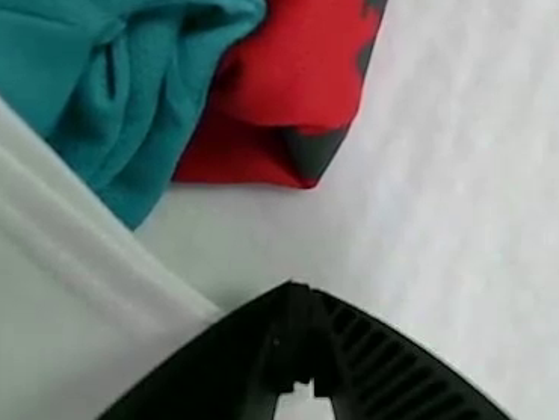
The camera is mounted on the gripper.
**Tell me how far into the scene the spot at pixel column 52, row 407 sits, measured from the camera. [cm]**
The depth is 13.7cm.

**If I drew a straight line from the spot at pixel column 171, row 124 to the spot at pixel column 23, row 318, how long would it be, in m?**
That's roughly 0.043m.

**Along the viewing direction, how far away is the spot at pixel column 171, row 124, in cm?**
Approximately 12.5cm.

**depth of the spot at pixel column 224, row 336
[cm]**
Roughly 11.6cm.

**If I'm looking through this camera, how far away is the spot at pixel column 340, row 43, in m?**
That's 0.122m.

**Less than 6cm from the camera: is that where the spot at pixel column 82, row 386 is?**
No

